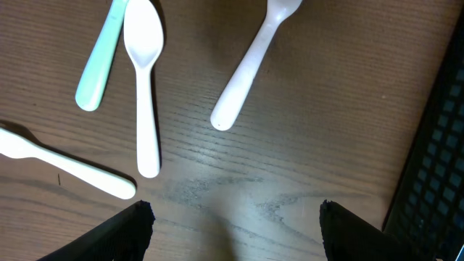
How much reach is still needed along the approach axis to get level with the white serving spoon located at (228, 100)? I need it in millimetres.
about 129 millimetres
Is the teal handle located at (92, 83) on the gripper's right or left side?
left
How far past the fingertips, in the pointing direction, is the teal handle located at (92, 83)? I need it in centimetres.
about 13.2 centimetres
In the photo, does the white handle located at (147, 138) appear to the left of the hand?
yes
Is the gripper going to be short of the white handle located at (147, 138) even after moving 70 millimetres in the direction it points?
yes
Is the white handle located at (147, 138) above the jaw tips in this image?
yes
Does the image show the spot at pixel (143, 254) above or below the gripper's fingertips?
below
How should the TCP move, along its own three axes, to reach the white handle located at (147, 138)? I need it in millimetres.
left 80 millimetres, down 31 millimetres, forward 124 millimetres
